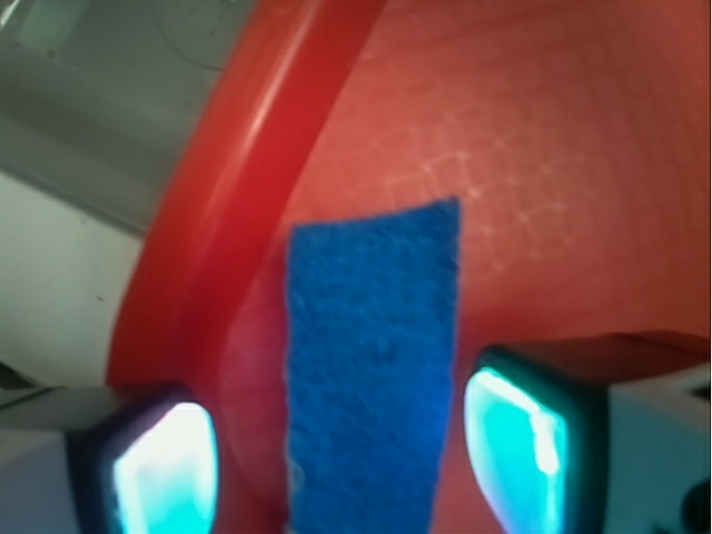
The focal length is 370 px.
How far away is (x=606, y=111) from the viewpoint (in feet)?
0.339

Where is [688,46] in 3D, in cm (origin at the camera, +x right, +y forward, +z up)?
(11.5, 10.1, 7.5)

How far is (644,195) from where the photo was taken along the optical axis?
0.342 feet

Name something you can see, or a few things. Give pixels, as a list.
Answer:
- blue sponge [374, 367]

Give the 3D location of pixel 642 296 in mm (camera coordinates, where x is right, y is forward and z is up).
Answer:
(93, 105, -7)

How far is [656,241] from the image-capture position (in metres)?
0.105

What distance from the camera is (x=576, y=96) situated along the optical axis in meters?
0.103

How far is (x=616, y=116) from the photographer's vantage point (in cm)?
10.3

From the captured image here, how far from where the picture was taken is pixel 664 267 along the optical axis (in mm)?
105

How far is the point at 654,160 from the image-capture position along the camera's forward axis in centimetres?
10.4

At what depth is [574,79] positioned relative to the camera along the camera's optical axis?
103 millimetres
